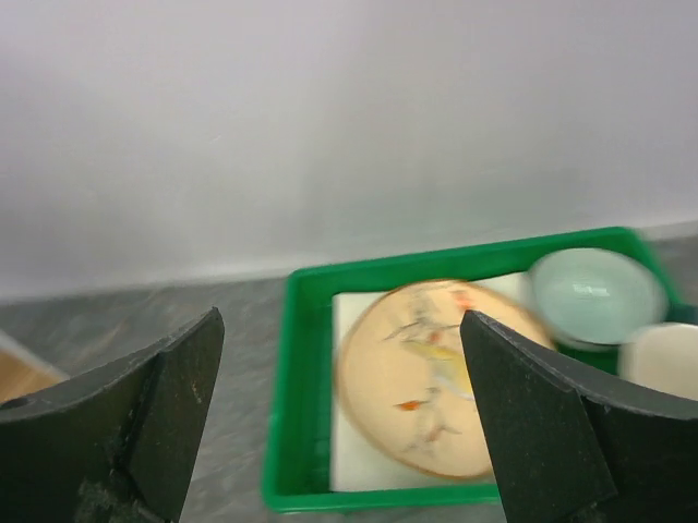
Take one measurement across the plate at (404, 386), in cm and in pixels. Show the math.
True span ≈ 19.3 cm
Opposite edges: (392, 456), (477, 286)
Span in the image = √((477 - 392)² + (456 - 286)²) = 190 px
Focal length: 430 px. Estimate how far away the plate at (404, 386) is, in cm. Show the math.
Depth = focal length · true span / span in the image = 430 · 19.3 / 190 = 43.7 cm
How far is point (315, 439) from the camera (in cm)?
41.4
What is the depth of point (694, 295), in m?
0.433
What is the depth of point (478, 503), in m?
0.353
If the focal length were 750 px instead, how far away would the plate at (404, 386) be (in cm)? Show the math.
Depth = focal length · true span / span in the image = 750 · 19.3 / 190 = 76.2 cm
